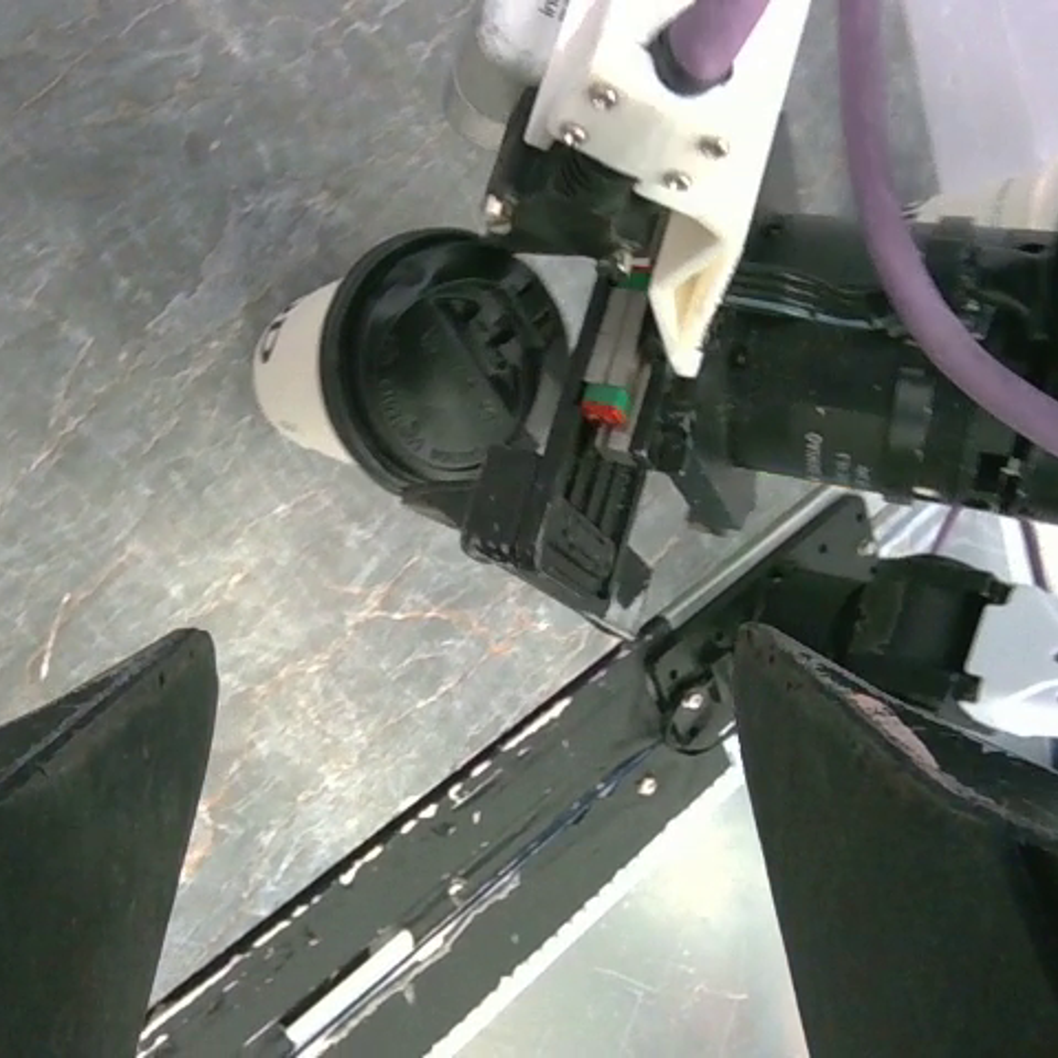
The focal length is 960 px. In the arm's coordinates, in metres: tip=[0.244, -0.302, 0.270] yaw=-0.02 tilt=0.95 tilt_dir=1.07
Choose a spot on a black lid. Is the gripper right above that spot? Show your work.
Black lid: at (444, 329)
Going straight down, the gripper lands at: (106, 535)
Offset right in the image ≈ 0.078 m
Offset up in the image ≈ 0.071 m
Image right, in the arm's axes = (cos(yaw), sin(yaw)) = (cos(-0.02), sin(-0.02)) = (1.000, -0.020)
Image up, in the arm's axes = (-sin(yaw), cos(yaw)) = (0.020, 1.000)
Move = offset right * image right + offset up * image up = 0.078 * (1.000, -0.020) + 0.071 * (0.020, 1.000) = (0.079, 0.069) m
Goal = tip + move = (0.244, -0.302) + (0.079, 0.069) = (0.323, -0.233) m
Length of the move = sqrt(0.079^2 + 0.069^2) = 0.105 m
Lined up (within 0.02 m)? 0.105 >= 0.02, so no
